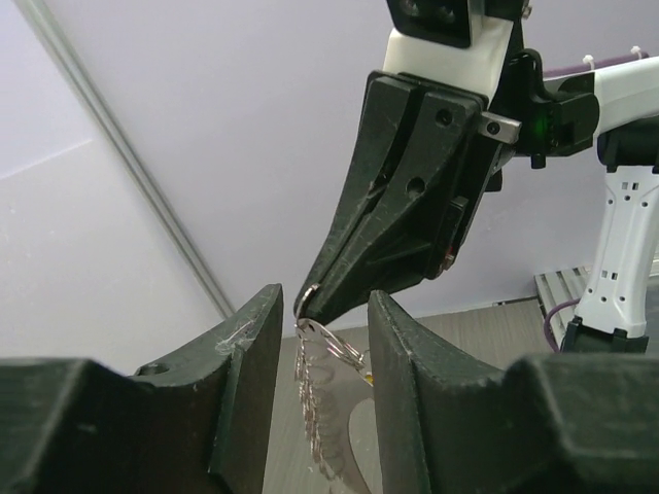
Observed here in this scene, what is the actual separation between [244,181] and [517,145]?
2.072ft

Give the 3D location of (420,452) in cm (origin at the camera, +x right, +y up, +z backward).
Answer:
(1.5, -3.3, -6.6)

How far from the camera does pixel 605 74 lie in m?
0.318

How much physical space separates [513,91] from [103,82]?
801 mm

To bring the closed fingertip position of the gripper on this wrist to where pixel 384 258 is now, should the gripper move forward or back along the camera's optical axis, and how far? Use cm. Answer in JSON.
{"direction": "forward", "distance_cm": 4.4}

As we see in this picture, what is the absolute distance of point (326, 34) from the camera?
0.660 m

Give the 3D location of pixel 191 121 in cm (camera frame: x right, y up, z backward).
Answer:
(-27.3, 25.0, -79.0)

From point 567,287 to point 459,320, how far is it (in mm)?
207

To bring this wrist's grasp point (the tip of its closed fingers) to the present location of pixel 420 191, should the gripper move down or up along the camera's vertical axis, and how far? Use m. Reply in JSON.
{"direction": "up", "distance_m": 0.043}

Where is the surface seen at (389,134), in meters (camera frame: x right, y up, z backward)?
(0.028, 0.053, -0.187)

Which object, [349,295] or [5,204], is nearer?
[349,295]

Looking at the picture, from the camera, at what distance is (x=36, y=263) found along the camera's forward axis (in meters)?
0.649

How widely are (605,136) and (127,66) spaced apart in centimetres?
79.4

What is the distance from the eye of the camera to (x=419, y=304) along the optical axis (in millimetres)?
895

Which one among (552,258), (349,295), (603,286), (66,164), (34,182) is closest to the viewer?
(349,295)

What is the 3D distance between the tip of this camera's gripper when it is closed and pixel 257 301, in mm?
31

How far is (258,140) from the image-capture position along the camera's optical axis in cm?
78.1

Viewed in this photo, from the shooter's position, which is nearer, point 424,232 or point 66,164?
point 424,232

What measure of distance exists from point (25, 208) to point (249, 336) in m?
0.737

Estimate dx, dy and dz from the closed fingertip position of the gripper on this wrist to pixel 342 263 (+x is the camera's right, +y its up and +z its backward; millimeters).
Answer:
(8, 10, -34)

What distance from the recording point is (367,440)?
0.643 m

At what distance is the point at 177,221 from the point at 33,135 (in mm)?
316

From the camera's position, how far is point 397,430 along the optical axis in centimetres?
8.3

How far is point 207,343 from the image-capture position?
91 millimetres

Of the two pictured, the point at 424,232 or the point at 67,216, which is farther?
the point at 67,216

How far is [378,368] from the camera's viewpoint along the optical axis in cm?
11.5

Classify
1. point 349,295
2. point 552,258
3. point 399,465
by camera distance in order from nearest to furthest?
point 399,465 → point 349,295 → point 552,258
